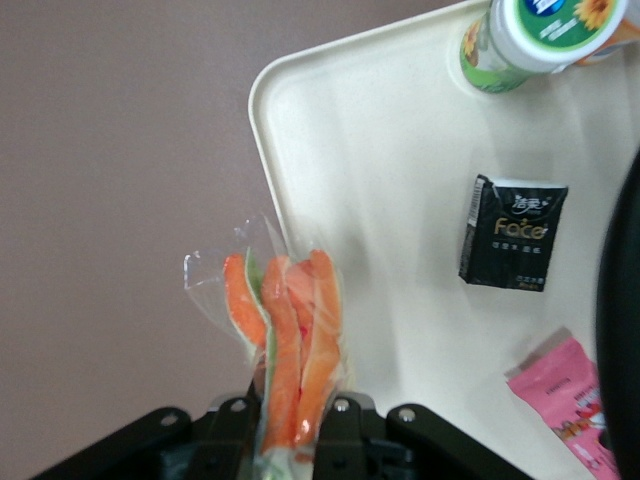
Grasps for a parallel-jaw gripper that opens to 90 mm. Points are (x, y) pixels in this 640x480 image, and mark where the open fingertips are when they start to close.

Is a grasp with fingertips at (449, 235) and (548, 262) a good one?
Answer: Yes

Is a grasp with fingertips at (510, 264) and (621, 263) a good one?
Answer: No

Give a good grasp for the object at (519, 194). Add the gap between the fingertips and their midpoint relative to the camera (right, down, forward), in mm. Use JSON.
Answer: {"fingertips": [[442, 219], [562, 240]], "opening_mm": 84, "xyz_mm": [123, -7, 265]}

